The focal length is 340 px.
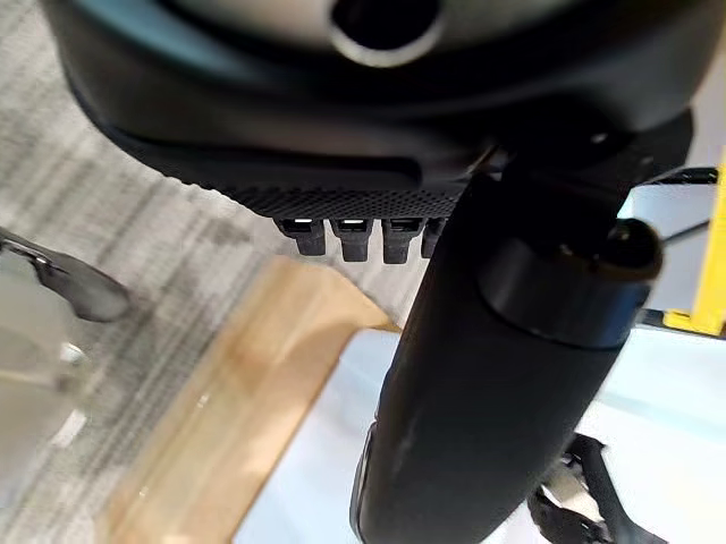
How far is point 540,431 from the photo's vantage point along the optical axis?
0.234 feet

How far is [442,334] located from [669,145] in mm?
49

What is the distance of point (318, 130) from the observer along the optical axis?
2.24 inches

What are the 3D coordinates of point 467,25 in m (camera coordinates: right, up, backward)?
(0.011, 0.033, -0.043)

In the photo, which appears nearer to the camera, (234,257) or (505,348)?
(505,348)

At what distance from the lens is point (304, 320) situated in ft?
1.586

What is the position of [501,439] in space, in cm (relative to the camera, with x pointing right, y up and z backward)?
(2.6, -3.1, -7.4)

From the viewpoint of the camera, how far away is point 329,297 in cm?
50.5

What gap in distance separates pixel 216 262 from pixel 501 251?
0.597m

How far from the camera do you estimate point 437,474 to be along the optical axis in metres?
0.081

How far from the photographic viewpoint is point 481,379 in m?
0.068

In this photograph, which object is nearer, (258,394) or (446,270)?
(446,270)

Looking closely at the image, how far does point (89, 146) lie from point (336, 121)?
56.1 centimetres

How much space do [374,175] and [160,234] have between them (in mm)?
559

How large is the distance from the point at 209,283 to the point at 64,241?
18.9cm

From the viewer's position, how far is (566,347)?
6.2cm

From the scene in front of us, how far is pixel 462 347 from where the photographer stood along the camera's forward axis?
6.7 centimetres

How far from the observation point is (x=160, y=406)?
0.532 m

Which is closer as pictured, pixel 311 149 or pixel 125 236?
pixel 311 149

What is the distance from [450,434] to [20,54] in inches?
24.37

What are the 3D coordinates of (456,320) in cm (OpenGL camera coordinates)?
(1.5, -0.6, -6.5)
